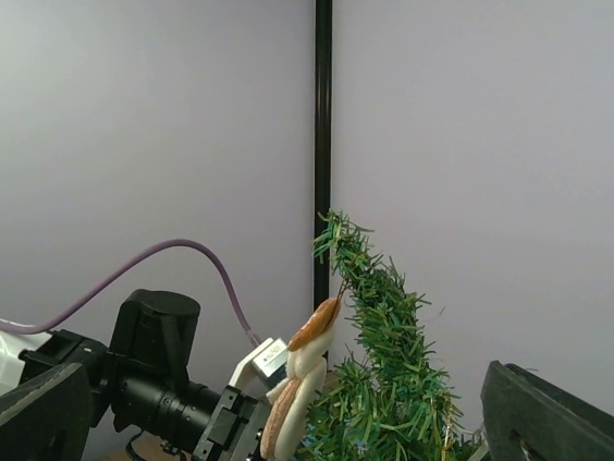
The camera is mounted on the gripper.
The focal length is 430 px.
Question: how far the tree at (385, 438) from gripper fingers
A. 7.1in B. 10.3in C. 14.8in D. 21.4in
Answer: A. 7.1in

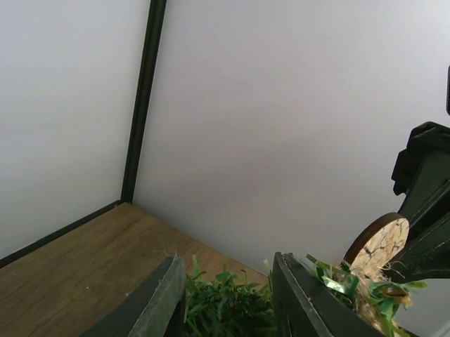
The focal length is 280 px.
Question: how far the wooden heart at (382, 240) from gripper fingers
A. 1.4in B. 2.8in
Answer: B. 2.8in

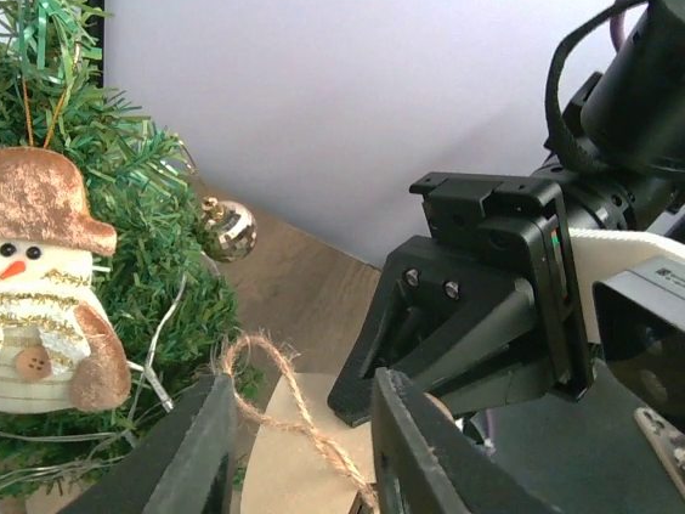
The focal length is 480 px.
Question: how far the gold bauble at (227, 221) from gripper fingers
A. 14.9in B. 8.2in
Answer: B. 8.2in

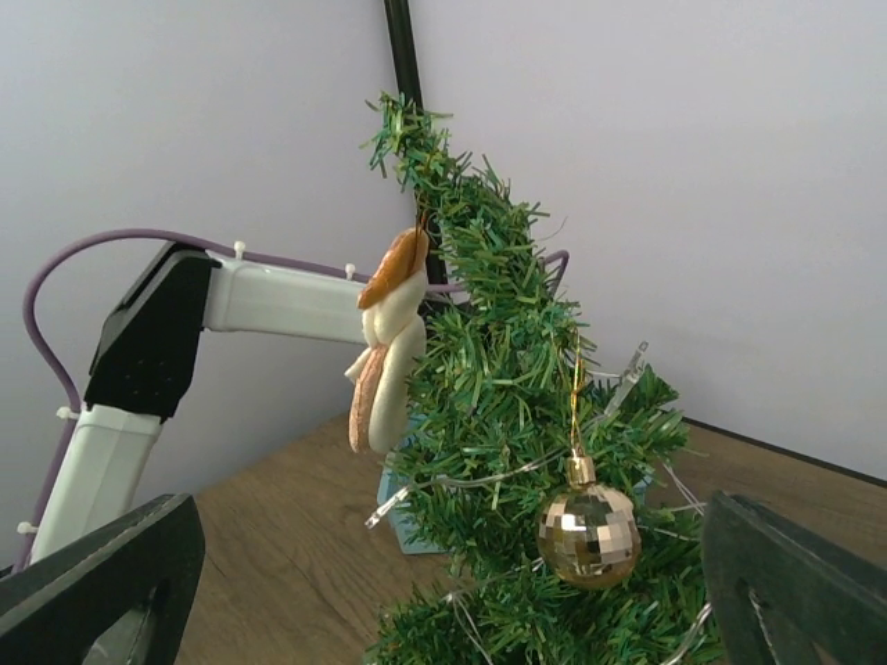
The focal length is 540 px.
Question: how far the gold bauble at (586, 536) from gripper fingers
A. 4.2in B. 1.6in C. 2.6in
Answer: A. 4.2in

